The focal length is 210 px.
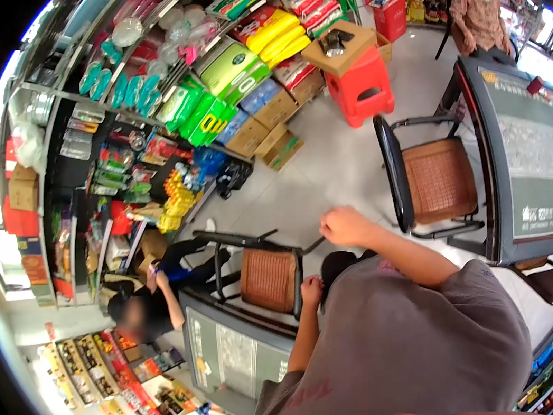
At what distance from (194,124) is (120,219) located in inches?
43.90

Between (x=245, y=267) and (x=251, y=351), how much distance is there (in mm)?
510

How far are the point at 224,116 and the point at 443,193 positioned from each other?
1.23 metres

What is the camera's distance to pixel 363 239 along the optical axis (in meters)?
0.41

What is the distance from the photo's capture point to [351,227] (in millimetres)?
433

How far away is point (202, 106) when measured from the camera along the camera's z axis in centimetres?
102.2

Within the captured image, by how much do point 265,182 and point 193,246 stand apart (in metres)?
0.83

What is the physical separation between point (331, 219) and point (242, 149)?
1304 mm

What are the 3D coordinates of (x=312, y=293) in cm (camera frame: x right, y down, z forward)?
(11.0, 27.1, 62.6)

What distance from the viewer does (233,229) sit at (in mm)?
1936

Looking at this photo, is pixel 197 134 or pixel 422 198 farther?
pixel 197 134

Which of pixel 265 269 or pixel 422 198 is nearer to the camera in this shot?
pixel 422 198

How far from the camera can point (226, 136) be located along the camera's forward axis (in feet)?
4.65

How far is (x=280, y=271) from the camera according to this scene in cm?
114.5

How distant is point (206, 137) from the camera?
3.778 ft

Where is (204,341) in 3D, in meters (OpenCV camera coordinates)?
(-0.453, 0.791, 1.039)

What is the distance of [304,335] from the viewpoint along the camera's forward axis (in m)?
0.50

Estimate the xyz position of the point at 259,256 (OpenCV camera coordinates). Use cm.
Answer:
(-10.1, 28.3, 121.3)

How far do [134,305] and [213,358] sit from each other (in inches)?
22.62

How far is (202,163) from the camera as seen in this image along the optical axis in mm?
1613
